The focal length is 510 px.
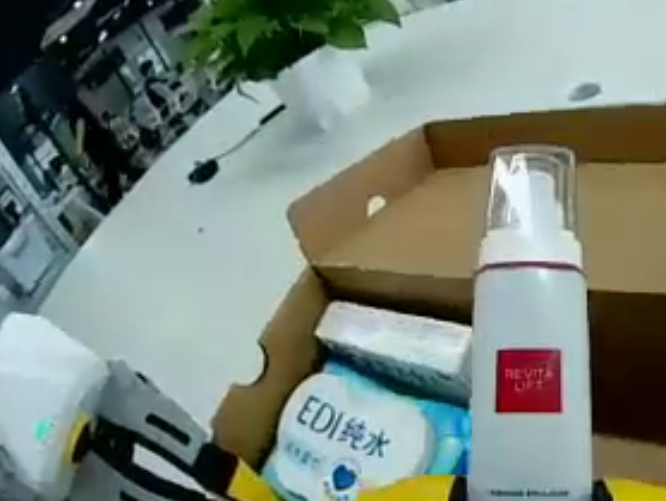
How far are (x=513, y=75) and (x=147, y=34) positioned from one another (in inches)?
256.30

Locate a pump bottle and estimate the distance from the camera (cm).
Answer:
(528, 389), 9.8 cm

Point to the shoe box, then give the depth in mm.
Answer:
(664, 269), 175 mm

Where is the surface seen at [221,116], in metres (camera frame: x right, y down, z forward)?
(-0.399, -0.439, 1.654)

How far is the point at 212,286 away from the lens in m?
0.664

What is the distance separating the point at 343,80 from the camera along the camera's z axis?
0.808 m

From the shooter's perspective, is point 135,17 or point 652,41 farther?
point 135,17

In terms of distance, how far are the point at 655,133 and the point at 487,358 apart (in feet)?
0.816

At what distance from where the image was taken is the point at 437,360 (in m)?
0.247

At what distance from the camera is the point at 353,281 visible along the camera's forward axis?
1.024ft

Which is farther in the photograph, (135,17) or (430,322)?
(135,17)

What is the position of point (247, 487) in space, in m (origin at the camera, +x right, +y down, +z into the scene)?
(-0.056, 0.128, 0.259)

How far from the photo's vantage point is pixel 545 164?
0.409 ft

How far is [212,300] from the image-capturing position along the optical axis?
63.6 centimetres

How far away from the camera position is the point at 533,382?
9.9cm

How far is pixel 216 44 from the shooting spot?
2.514 feet

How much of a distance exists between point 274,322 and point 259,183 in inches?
22.31

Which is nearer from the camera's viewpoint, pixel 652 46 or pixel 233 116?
pixel 652 46
